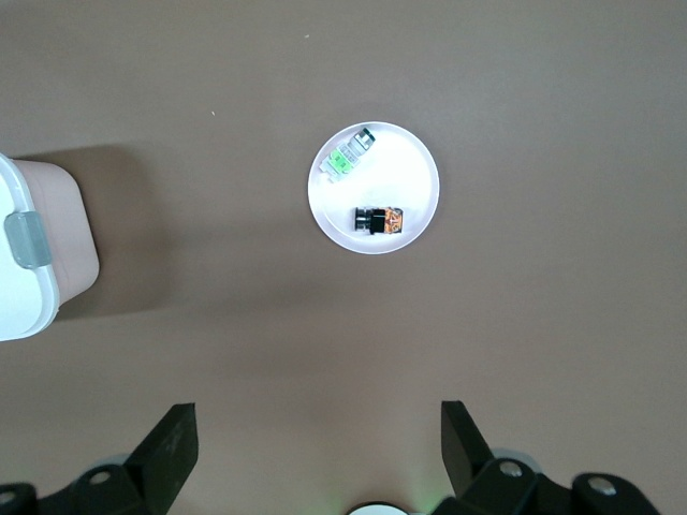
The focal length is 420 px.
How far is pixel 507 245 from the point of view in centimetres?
61.2

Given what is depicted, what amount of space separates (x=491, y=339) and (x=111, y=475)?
61.6cm

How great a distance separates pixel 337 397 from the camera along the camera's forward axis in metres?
0.68

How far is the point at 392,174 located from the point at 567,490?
522mm

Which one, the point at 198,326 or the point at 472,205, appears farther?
the point at 198,326

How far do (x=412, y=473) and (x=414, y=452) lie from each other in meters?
0.04

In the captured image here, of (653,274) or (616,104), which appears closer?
(616,104)

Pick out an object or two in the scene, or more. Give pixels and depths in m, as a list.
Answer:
- switch [381,220]: 0.590 m

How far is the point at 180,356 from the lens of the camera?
0.68 m

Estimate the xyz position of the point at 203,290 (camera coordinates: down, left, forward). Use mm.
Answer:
(49, 223, 649)

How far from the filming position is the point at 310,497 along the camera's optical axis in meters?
0.73

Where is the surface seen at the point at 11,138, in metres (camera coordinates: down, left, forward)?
(-0.178, 0.496, 0.610)

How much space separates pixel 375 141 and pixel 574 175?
0.946ft

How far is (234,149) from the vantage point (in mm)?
599

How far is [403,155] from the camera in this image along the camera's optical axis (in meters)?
0.59

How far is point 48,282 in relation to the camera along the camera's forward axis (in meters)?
0.50

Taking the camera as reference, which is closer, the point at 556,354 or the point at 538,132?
the point at 538,132

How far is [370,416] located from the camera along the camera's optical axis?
68.5 cm
